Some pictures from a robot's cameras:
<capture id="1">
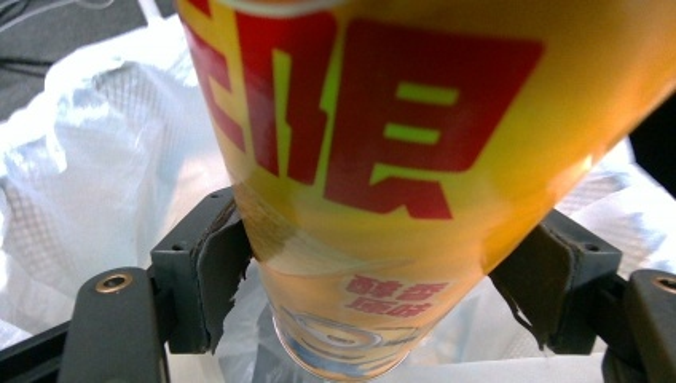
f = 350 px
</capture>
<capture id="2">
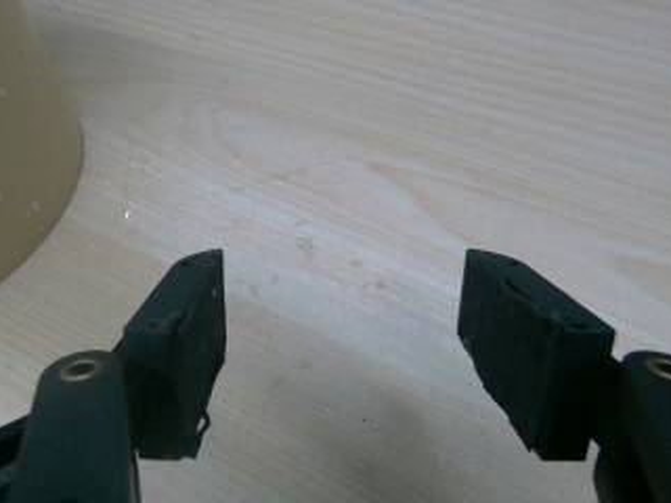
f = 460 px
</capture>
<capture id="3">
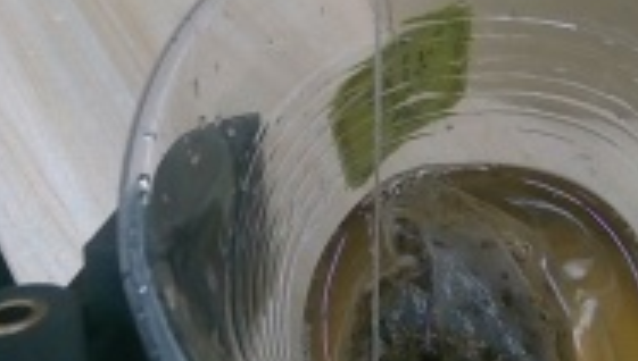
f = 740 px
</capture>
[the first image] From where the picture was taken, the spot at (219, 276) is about 78 millimetres away.
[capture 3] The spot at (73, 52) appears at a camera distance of 204 millimetres.
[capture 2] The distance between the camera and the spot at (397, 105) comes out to 190 millimetres.
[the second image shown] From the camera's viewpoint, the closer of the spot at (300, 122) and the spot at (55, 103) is the spot at (55, 103).
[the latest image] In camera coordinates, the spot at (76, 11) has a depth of 211 millimetres.
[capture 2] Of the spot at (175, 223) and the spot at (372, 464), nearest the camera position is the spot at (372, 464).
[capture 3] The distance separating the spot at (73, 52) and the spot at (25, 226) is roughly 51 millimetres.
